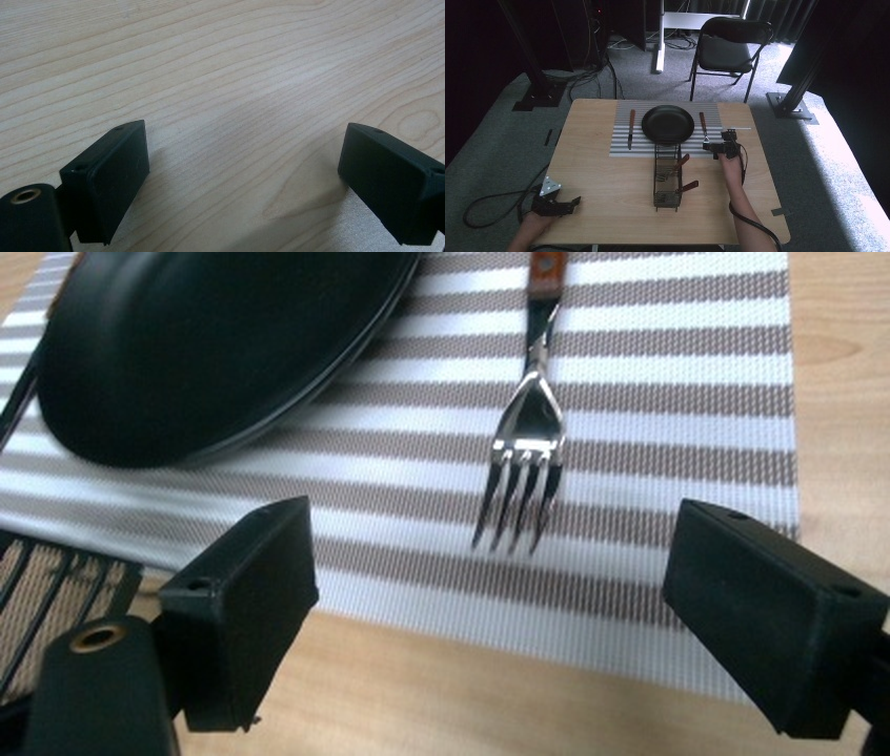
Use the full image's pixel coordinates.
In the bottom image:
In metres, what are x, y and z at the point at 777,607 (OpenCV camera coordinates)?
(0.051, 0.016, 0.069)

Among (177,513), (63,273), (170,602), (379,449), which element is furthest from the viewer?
(63,273)

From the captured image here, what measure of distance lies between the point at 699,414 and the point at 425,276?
5.06 inches

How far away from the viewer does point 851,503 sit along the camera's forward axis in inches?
4.83

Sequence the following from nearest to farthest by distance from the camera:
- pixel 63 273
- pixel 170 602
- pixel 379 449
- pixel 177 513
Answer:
pixel 170 602 → pixel 379 449 → pixel 177 513 → pixel 63 273

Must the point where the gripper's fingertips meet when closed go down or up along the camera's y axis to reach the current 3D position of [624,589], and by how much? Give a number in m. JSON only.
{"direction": "down", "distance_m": 0.018}

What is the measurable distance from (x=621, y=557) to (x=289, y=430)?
14.1 centimetres

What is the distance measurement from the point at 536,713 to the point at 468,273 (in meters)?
0.170

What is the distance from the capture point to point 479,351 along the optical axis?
0.177m

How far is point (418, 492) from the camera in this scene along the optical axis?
16.4 cm

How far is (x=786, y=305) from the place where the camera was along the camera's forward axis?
147 millimetres

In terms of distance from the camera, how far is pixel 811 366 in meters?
0.138

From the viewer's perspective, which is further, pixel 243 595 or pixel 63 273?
pixel 63 273

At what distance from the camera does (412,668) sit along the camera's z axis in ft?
0.470

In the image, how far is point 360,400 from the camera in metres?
0.187

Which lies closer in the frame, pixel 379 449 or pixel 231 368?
pixel 379 449

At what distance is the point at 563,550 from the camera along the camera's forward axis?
14.1 cm

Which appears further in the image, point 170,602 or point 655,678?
point 655,678

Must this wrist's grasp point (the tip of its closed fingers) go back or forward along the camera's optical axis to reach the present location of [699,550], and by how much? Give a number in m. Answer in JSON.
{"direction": "back", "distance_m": 0.025}

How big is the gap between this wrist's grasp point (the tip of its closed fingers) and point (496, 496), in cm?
4.3

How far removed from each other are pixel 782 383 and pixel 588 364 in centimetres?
5.8

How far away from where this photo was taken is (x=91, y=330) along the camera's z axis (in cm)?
23.4

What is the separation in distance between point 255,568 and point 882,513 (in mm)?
153

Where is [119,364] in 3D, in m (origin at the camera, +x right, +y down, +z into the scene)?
(-0.164, -0.070, 0.228)

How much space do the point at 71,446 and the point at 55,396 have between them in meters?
0.040

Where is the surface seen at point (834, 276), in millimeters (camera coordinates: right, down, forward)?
(125, -73, 145)

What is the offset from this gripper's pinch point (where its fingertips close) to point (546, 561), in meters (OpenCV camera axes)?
(0.023, 0.012, 0.029)
